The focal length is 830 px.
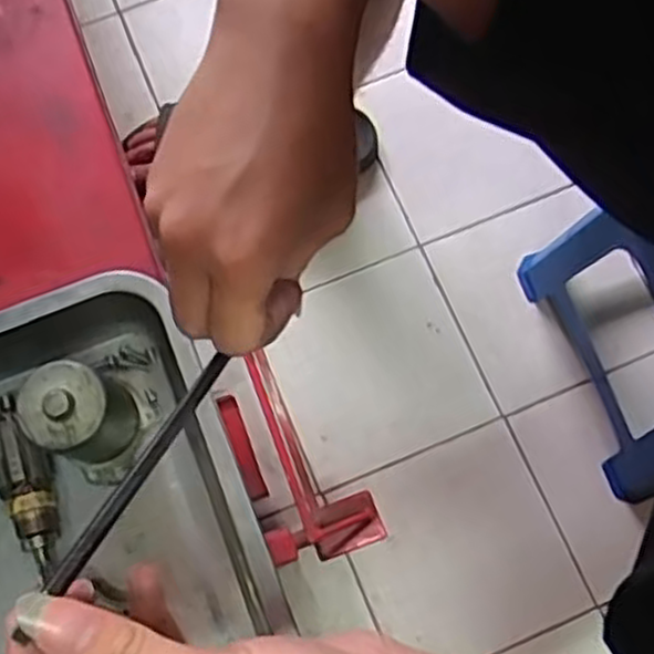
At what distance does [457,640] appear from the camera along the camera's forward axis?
768 millimetres

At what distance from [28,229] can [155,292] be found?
0.388ft

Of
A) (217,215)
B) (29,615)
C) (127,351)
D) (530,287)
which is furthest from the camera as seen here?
(530,287)

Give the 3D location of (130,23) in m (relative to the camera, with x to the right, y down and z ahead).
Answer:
(-0.224, -0.345, 0.947)

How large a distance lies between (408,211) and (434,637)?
433mm

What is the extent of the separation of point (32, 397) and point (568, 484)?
55.7cm

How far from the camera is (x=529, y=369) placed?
2.751ft

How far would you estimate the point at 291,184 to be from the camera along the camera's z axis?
31.8cm

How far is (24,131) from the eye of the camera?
1.790 ft

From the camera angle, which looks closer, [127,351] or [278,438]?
[127,351]

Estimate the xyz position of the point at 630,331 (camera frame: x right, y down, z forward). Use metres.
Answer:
(0.309, 0.005, 0.841)

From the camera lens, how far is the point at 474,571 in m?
0.794

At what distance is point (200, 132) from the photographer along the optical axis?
1.057 ft

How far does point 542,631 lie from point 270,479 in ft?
0.970

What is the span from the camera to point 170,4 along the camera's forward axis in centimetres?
95.3

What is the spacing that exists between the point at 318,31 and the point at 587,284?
0.608m

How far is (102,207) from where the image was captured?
1.763 feet

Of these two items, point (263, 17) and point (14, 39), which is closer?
point (263, 17)

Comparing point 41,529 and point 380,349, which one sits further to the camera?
point 380,349

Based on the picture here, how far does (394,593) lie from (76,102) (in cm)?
52.0

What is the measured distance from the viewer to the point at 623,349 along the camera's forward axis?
840 mm

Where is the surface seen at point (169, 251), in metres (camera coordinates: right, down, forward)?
(-0.063, -0.030, 0.329)

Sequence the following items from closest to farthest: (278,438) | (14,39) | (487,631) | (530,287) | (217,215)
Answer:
(217,215)
(14,39)
(278,438)
(487,631)
(530,287)
